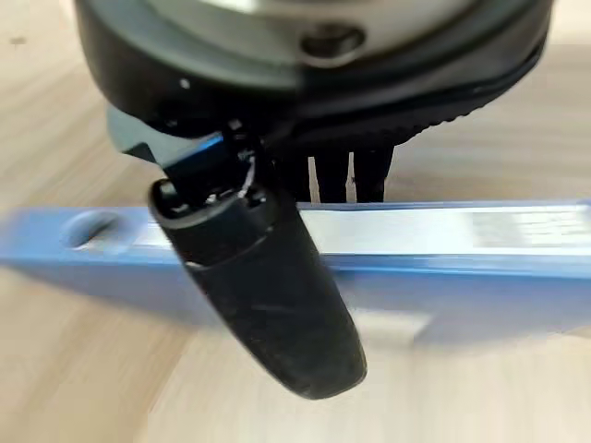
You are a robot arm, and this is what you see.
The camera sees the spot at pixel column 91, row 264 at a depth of 5 inches.
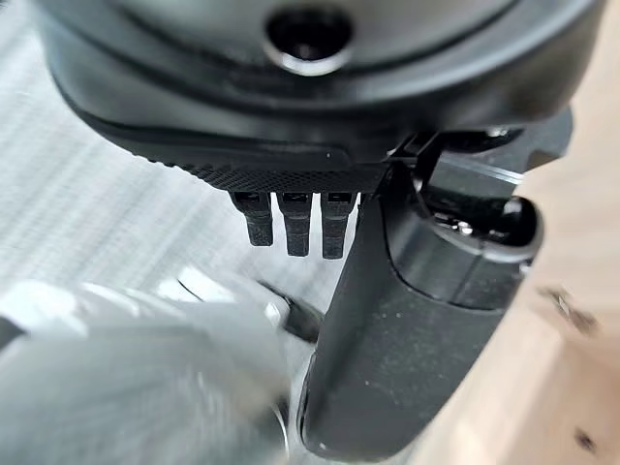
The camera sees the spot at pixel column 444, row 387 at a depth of 3 inches.
